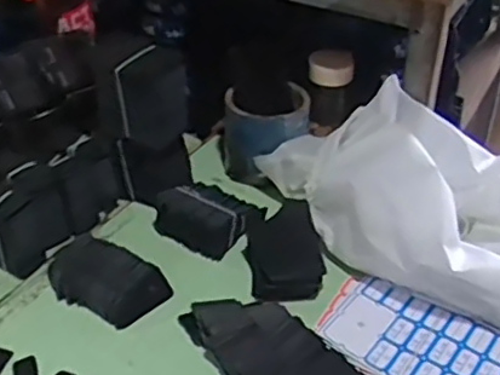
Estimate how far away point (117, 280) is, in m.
0.747
